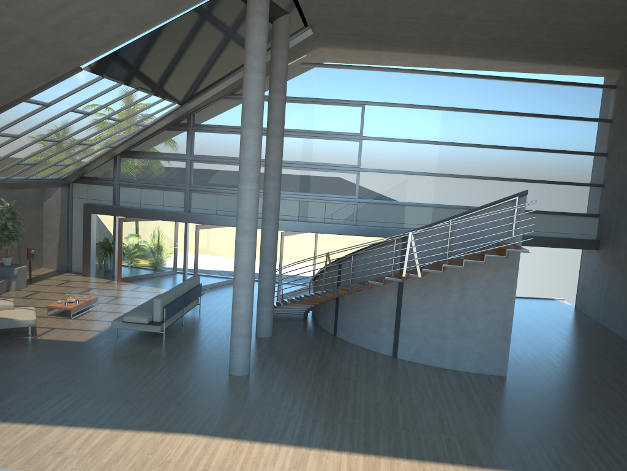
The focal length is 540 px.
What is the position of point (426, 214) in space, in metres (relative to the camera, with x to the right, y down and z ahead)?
(3.27, -0.59, 15.70)

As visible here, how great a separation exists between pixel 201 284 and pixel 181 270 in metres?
5.50

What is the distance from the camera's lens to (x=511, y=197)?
33.4 feet

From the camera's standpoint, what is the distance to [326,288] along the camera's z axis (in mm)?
12888

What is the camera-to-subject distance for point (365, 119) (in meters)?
15.3

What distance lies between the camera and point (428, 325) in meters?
10.9

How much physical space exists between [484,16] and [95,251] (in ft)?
42.4

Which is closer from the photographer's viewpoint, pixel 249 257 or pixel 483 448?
pixel 483 448

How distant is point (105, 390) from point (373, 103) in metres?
10.3

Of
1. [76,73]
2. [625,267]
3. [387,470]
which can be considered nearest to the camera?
[387,470]

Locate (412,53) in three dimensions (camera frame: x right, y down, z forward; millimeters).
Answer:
(2750, -5018, 15008)

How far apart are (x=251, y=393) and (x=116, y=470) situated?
2848 mm

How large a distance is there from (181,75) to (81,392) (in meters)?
6.98

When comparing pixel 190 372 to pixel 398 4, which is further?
pixel 398 4

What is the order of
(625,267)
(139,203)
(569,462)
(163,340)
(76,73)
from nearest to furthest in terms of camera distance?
(569,462) → (76,73) → (163,340) → (625,267) → (139,203)

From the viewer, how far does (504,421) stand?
340 inches

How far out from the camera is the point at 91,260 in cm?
1695

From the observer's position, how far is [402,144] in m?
15.4

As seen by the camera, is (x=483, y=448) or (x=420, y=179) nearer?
(x=483, y=448)

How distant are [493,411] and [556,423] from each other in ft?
3.18

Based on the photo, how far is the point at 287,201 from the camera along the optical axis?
51.6ft

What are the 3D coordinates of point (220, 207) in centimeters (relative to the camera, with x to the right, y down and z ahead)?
(-275, -82, 1599)

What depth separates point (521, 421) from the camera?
8676 mm
